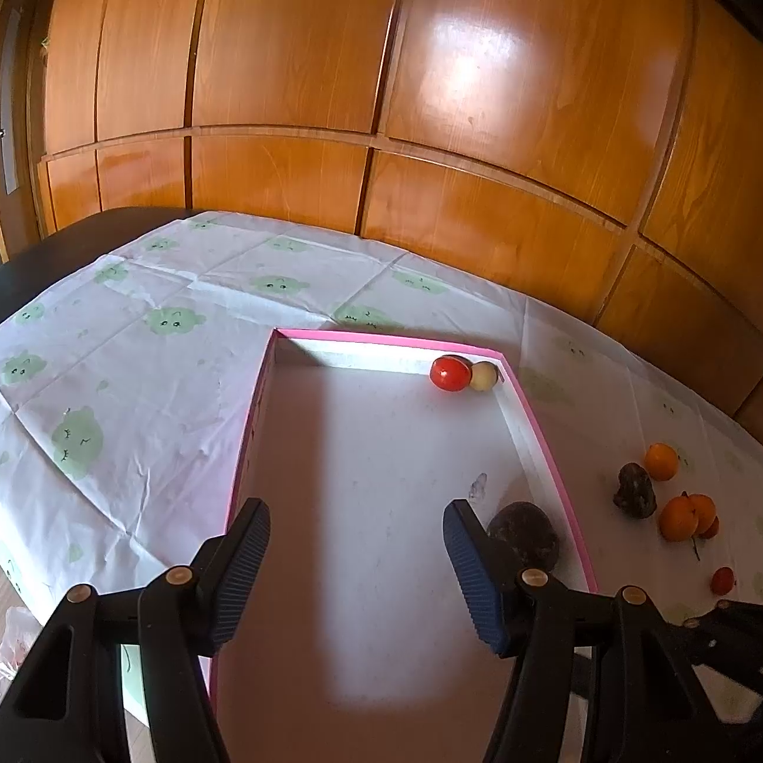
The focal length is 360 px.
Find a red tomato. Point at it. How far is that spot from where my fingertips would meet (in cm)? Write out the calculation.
Where the fingertips would meet: pixel (354, 502), depth ≈ 13.1 cm
Red tomato: pixel (451, 372), depth ≈ 26.2 cm
Ahead = object depth - fingertip depth = 26.2 - 13.1 = 13.1 cm
Right of the fingertips ≈ 7.2 cm
Down from the fingertips ≈ -6.2 cm
Distance = sqrt(ahead^2 + right^2 + down^2) = sqrt(13.1^2 + 7.2^2 + (-6.2)^2) = 16.2 cm
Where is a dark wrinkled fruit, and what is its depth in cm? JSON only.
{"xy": [519, 526], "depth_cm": 17.0}
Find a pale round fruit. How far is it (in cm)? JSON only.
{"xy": [483, 372], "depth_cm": 26.9}
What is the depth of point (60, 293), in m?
0.322
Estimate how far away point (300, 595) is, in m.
0.156
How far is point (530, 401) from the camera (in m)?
0.288
